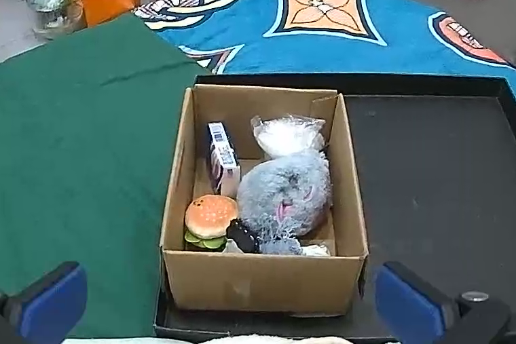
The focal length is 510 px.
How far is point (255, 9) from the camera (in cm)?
75.9
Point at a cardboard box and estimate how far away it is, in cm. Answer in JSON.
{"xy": [206, 281], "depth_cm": 35.5}
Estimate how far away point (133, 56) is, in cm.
68.9
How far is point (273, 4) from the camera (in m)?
0.77
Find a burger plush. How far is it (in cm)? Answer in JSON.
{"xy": [210, 214], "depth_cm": 42.5}
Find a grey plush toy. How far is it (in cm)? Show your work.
Location: (282, 196)
Endpoints: (239, 212), (330, 197)
Span in pixels = √((330 − 239)² + (212 − 197)²) = 92 px
Actual span ≈ 7.8 cm
Distance from the camera = focal length × actual span ÷ span in pixels = 510 × 7.8 ÷ 92 = 43.2 cm
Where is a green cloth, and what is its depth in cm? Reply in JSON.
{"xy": [37, 162], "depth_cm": 55.0}
